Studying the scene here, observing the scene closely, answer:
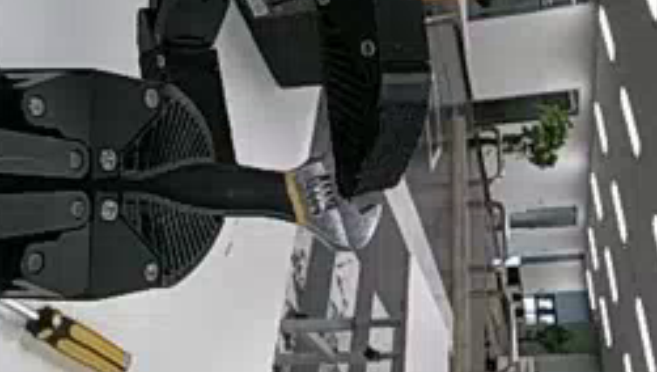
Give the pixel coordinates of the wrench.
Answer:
[333,213]

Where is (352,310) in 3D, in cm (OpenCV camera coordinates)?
(14.5, 71.9, 330.3)

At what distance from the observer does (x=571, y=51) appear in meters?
8.747

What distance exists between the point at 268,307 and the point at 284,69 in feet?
0.946

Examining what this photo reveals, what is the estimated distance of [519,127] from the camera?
9497mm

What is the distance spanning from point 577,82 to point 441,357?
8.636 m

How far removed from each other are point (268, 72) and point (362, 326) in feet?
3.387

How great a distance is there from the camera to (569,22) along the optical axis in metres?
8.474

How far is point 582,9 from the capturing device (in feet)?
27.166

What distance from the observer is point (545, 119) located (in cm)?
923.2

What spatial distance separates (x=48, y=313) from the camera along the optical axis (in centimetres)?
35.9

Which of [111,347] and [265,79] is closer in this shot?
[111,347]

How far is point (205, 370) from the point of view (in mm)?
532

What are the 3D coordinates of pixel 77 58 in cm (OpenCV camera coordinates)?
(-17.7, -9.1, 42.8)

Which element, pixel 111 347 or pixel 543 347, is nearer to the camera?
pixel 111 347

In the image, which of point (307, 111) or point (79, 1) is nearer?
point (79, 1)

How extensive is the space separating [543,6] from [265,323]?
352.28 inches

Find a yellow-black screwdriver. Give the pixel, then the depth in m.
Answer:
(85,344), 0.374 m

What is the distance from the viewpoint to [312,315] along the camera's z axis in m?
2.770
